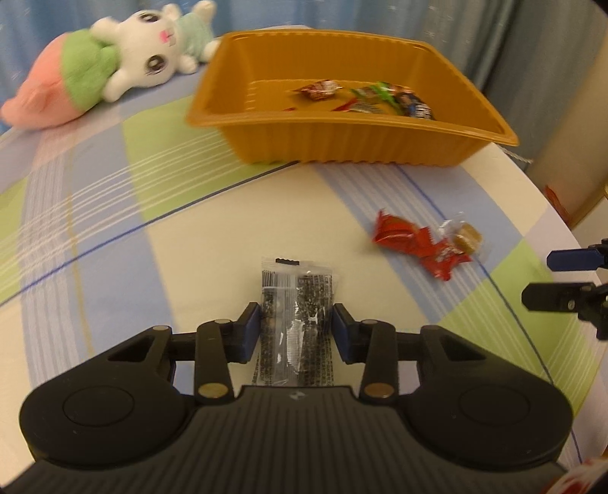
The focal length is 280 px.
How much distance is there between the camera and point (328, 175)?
0.775 feet

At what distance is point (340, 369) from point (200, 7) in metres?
0.474

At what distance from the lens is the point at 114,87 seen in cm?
27.9

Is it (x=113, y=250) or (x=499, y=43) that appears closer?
(x=113, y=250)

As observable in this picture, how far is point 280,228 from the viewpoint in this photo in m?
0.206

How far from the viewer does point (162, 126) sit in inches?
10.58

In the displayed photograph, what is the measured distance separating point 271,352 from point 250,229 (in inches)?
3.80

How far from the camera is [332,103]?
29.0 centimetres

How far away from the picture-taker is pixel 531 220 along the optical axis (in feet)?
0.731

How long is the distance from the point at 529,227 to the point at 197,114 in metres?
0.317

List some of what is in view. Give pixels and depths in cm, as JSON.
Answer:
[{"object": "plush rabbit", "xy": [114, 72], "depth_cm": 27.4}]

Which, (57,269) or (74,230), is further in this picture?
(74,230)

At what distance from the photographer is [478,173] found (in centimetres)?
25.3

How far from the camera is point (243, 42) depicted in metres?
0.275

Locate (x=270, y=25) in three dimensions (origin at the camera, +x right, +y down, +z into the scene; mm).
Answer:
(-59, -482, 498)

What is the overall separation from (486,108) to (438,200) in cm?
11.2

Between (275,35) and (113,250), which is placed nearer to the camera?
(113,250)

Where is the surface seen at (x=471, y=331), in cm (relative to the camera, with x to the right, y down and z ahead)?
(12.4, 6.4, 16.7)
